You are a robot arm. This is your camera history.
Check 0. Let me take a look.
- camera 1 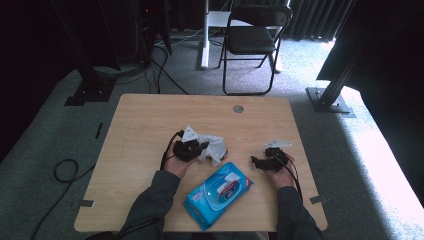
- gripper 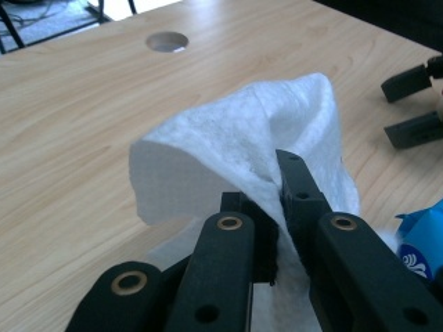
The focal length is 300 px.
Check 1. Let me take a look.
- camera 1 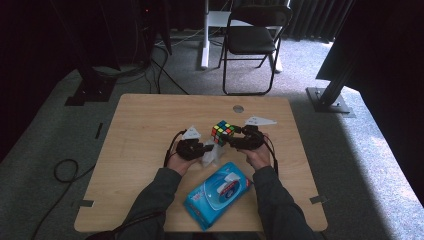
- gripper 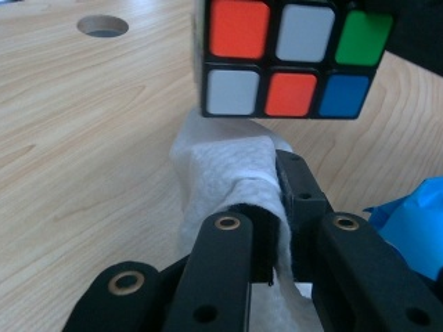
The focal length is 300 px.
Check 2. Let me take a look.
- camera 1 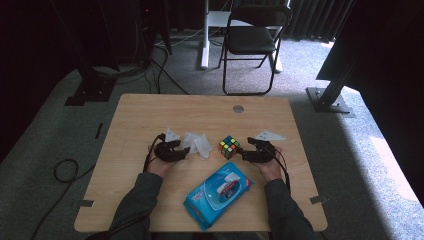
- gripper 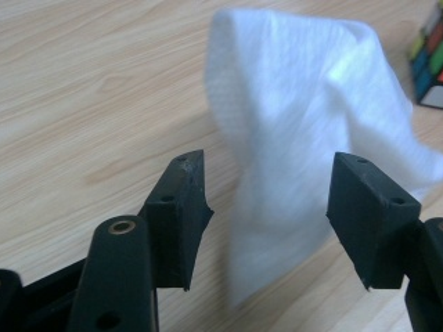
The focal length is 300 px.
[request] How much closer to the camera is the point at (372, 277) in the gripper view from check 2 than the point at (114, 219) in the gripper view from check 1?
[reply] 10.5cm
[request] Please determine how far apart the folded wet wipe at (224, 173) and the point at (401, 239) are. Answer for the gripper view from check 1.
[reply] 9.5cm
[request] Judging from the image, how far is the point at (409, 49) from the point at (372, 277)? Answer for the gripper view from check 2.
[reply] 20.0cm
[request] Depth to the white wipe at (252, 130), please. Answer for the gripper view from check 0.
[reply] 10.5cm
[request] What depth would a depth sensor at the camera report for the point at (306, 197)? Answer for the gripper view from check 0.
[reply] 8.0cm
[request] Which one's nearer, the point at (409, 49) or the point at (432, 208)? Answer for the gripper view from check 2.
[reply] The point at (432, 208)
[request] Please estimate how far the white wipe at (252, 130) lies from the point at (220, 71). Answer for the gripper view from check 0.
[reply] 23.4cm
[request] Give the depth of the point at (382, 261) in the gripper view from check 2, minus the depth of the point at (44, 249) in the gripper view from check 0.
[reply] -11.9cm
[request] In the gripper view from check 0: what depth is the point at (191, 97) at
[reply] 29.0cm
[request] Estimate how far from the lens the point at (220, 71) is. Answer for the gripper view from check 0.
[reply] 32.1cm
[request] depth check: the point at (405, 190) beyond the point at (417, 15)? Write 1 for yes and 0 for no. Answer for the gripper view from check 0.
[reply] 0
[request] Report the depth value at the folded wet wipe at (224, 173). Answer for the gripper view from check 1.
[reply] 9.6cm
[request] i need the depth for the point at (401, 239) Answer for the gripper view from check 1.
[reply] 13.2cm
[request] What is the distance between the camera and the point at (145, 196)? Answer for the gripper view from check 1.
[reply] 19.1cm
